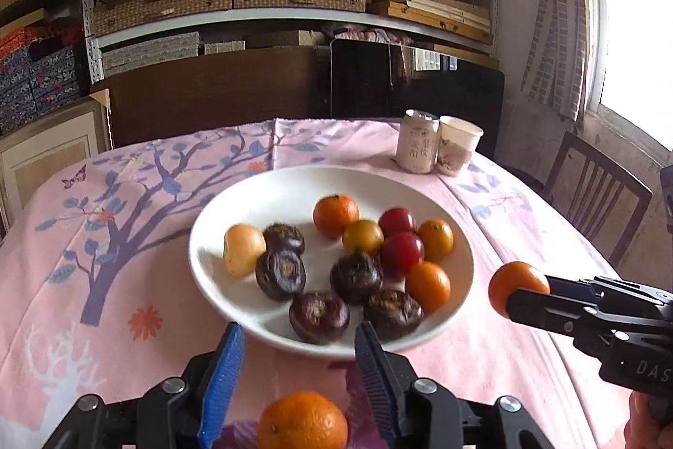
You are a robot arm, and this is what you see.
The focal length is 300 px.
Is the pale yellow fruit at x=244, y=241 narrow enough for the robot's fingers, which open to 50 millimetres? yes
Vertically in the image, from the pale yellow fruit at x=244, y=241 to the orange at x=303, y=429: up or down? down
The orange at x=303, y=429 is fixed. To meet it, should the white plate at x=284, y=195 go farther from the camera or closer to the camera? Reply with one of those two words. closer
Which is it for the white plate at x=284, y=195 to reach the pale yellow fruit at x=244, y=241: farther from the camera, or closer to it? closer
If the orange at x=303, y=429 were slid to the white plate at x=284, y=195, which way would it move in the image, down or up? up
